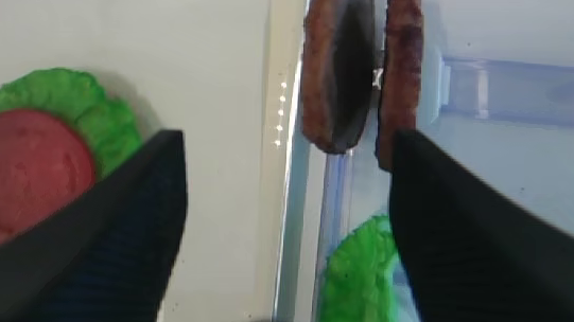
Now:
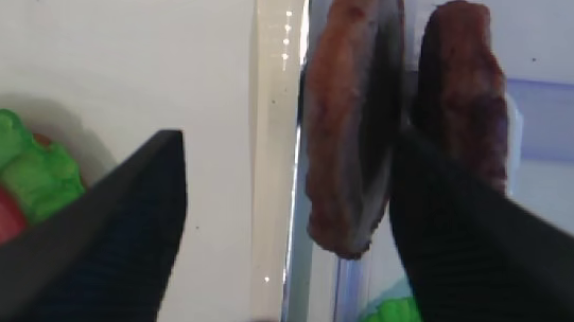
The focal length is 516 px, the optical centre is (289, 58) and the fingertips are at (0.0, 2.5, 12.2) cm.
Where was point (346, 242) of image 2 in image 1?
[325, 131]
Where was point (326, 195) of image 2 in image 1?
[312, 96]
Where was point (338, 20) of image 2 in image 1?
out of view
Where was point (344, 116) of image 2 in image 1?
[325, 40]
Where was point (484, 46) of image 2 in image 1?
[413, 3]
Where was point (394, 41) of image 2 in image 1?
[364, 18]
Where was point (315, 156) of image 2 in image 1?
[306, 69]
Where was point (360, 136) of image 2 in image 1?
[335, 58]
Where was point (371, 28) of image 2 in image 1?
out of view
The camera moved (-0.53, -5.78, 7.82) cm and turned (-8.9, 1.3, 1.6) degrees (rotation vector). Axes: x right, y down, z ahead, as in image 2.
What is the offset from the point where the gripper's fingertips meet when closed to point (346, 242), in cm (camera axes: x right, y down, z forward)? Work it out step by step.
Match in image 1: (325, 131)
Lens distortion: small
Without the rotation = (325, 131) rotated by (8.9, -1.3, -1.6) degrees = (314, 49)
Parallax in y = 49 − 242 = -193 px
Pixels from centre = 49 − 58 = -9 px
Depth = (focal length × move down − pixels from centre × move ahead) / parallax = (516 × (-5.78) − (-9) × 7.82) / (-193) = (-2982.48 − (-70.38)) / (-193) = -2912.1 / (-193) = 15.1 cm
Right of the camera = (x − centre x) × depth / focal length = (346 − 289) × 15.1 / 516 = 1.7 cm
Down from the camera = (y − centre y) × depth / focal length = (242 − 58) × 15.1 / 516 = 5.4 cm
From the fingertips = (right, down, depth) − fingertips = (1.7, 5.4, 15.1) − (0.0, 2.5, 12.2) = (1.7, 2.9, 2.9) cm
Is that point where the fingertips would close? no
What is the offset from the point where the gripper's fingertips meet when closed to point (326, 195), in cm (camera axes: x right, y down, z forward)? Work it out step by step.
Match in image 1: (312, 96)
Lens distortion: small
Without the rotation = (312, 96) rotated by (8.9, -1.3, -1.6) degrees = (300, 15)
Parallax in y = 15 − 195 = -180 px
Pixels from centre = 15 − 58 = -43 px
Depth = (focal length × move down − pixels from centre × move ahead) / parallax = (516 × (-5.78) − (-43) × 7.82) / (-180) = (-2982.48 − (-336.26)) / (-180) = -2646.22 / (-180) = 14.7 cm
Right of the camera = (x − centre x) × depth / focal length = (326 − 289) × 14.7 / 516 = 1.1 cm
Down from the camera = (y − centre y) × depth / focal length = (195 − 58) × 14.7 / 516 = 3.9 cm
From the fingertips = (right, down, depth) − fingertips = (1.1, 3.9, 14.7) − (0.0, 2.5, 12.2) = (1.1, 1.4, 2.5) cm
Is that point where the fingertips would close? no
